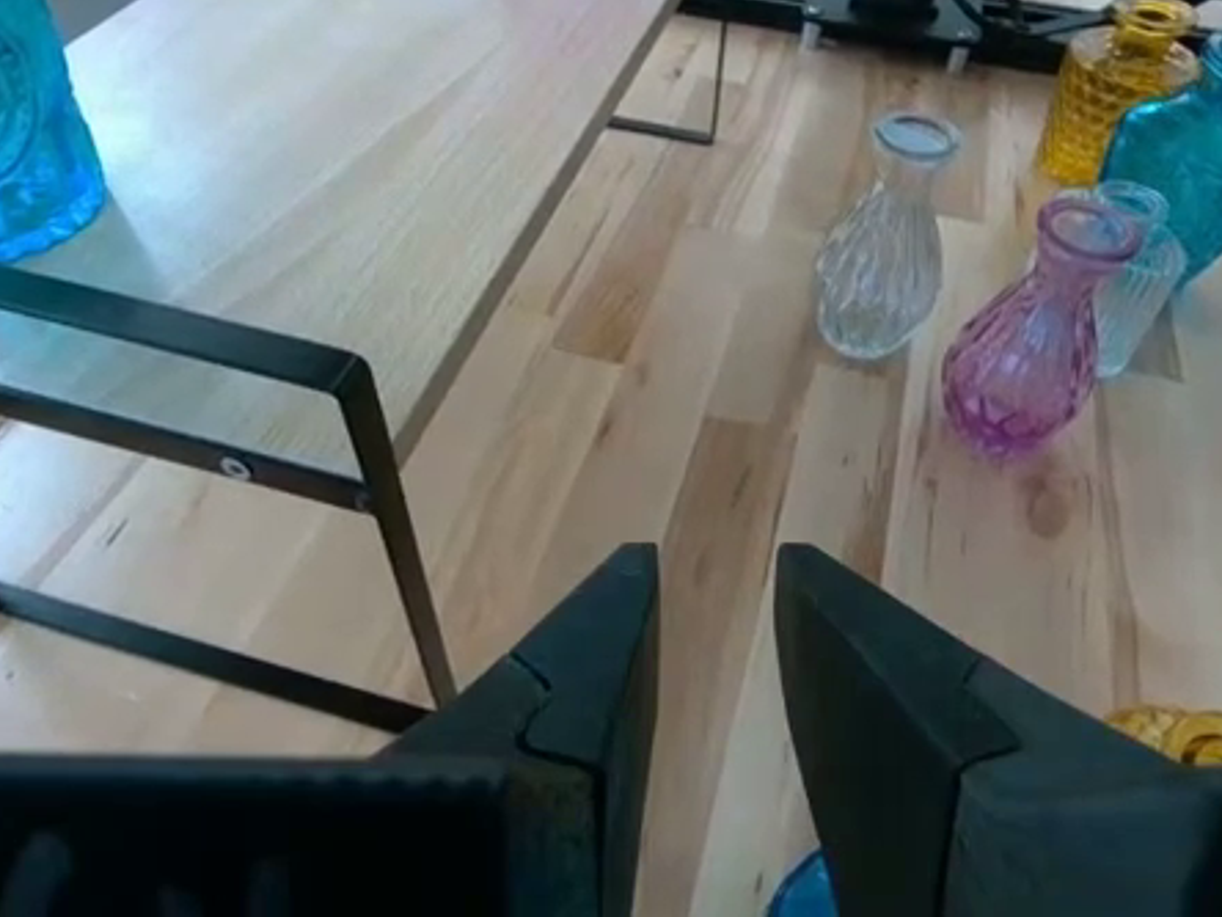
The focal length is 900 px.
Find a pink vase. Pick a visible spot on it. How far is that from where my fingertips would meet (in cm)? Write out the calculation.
Where the fingertips would meet: pixel (729, 585), depth ≈ 11.0 cm
Pink vase: pixel (1016, 367), depth ≈ 36.7 cm
Forward = object depth − fingertip depth = 36.7 − 11.0 = 25.7 cm
Right of the fingertips ≈ 14.3 cm
Down from the fingertips ≈ -4.4 cm
Total distance = √(forward² + right² + down²) = √(25.7² + 14.3² + (-4.4)²) = 29.7 cm
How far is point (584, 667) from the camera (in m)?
0.072
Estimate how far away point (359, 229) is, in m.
0.256
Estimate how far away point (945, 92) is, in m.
0.618
